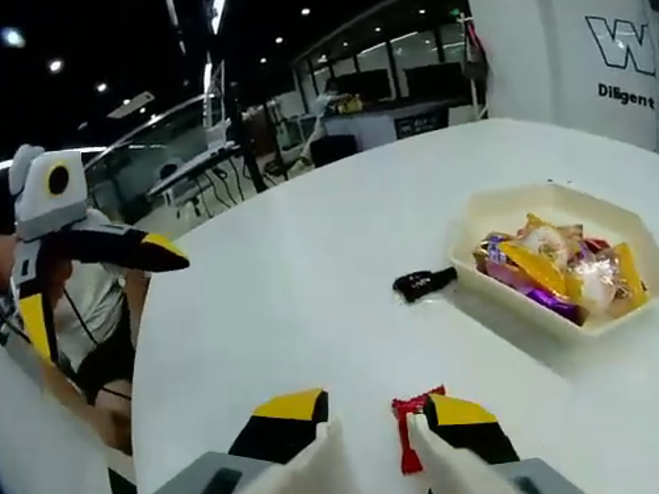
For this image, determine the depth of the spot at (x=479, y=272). Maybe 161mm.
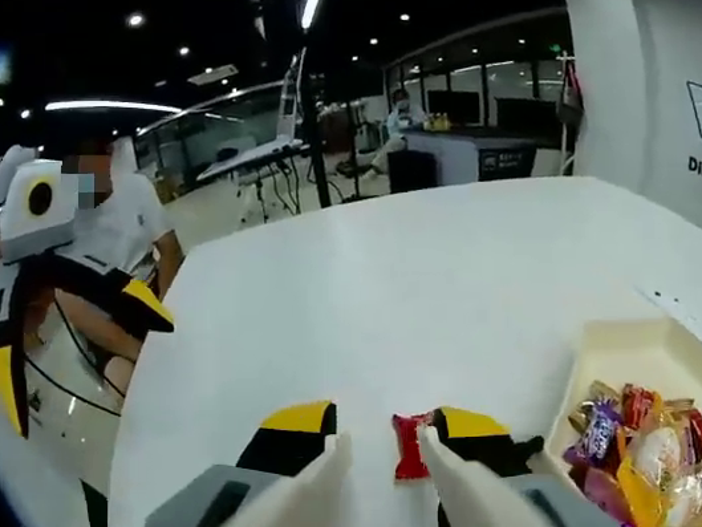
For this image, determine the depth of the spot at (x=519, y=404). Maybe 145mm.
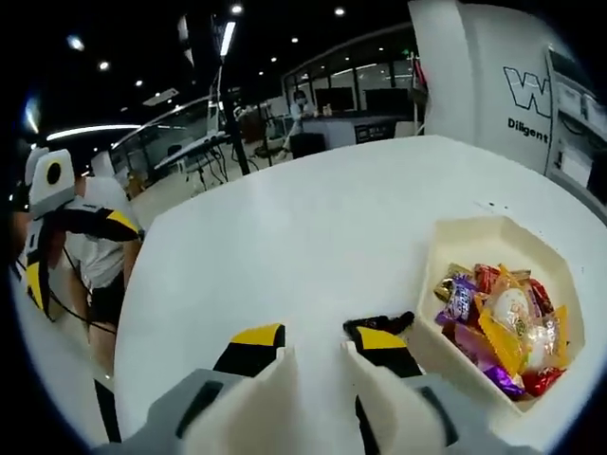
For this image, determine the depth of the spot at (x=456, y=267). Maybe 151mm.
